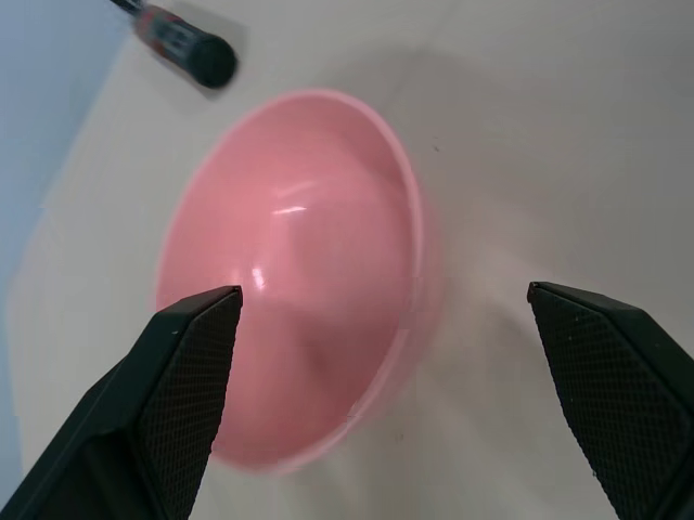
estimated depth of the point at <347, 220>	201 millimeters
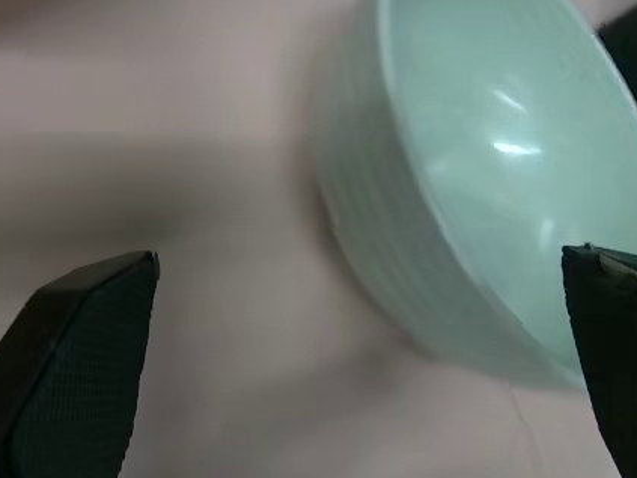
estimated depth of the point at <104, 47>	147 millimeters
